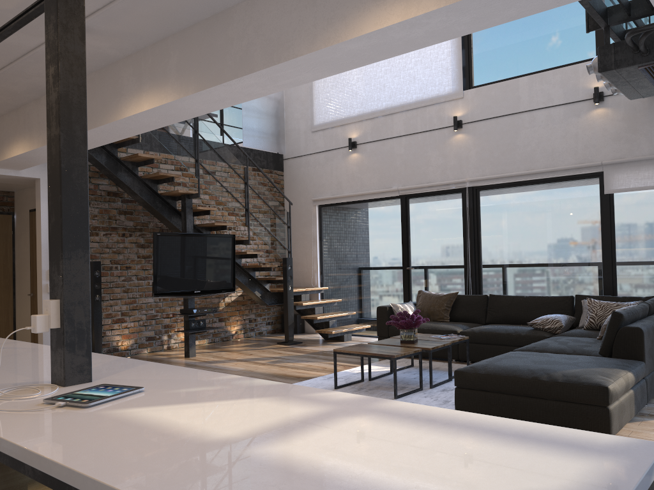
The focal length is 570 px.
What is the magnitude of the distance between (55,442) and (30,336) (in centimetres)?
706

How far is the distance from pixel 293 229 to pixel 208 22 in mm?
5851

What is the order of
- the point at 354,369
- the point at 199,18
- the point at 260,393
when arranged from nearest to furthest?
1. the point at 260,393
2. the point at 199,18
3. the point at 354,369

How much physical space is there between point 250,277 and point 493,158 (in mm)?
3701

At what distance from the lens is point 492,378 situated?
3737mm

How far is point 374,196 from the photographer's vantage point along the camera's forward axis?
27.0 ft

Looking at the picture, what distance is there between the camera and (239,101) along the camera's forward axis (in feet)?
12.6

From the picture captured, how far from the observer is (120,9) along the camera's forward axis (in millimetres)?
3407

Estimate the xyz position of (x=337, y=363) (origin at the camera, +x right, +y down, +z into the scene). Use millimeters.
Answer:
(116, 1211, 6210)

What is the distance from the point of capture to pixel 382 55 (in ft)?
10.1

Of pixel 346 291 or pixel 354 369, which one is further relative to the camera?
pixel 346 291

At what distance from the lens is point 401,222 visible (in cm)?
802

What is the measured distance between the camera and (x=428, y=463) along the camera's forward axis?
1.10 m

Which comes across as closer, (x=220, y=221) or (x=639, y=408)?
(x=639, y=408)

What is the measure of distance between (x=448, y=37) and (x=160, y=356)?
5.52 m

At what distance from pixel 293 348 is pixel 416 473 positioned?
21.4ft

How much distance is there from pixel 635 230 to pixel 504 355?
2925mm

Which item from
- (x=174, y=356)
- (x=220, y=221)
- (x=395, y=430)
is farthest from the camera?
(x=220, y=221)

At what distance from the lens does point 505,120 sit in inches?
275

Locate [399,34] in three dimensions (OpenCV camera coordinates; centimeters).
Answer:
(36, -108, 279)

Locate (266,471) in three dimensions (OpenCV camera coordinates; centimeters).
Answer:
(-11, 41, 108)

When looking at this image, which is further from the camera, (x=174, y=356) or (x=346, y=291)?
(x=346, y=291)

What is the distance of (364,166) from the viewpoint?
8.37 metres
